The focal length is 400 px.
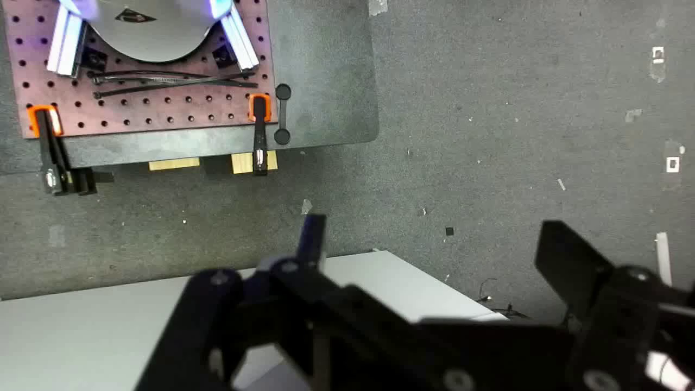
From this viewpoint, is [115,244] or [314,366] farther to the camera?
[115,244]

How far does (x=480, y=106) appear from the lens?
1.515m

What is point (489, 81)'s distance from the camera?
4.994 feet

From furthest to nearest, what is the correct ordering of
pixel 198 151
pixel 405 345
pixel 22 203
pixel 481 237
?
pixel 481 237 > pixel 22 203 > pixel 198 151 > pixel 405 345

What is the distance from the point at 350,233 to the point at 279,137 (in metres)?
0.862

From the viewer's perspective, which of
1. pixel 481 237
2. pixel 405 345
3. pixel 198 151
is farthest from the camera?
pixel 481 237

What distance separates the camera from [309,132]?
58.0 centimetres

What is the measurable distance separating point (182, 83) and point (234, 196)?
30.59 inches

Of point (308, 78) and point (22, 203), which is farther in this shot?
point (22, 203)

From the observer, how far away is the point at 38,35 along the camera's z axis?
1.570 ft

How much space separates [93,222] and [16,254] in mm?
208

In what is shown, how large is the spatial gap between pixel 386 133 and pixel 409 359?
137.1 centimetres

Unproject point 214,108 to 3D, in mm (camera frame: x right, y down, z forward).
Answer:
(-183, -120, 539)

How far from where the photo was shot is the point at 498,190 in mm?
1557

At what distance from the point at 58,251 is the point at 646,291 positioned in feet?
4.549

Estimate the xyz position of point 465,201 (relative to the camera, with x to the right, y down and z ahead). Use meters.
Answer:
(0.441, 0.016, 1.518)

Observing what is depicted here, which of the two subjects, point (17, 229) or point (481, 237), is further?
point (481, 237)

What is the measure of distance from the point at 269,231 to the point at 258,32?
840 millimetres

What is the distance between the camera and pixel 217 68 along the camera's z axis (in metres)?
0.538

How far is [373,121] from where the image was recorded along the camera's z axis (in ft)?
1.990

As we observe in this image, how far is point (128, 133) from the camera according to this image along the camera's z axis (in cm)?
51.2

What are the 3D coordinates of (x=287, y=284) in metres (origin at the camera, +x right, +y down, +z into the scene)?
(-0.017, 0.024, 0.108)

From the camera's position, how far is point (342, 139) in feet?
1.946
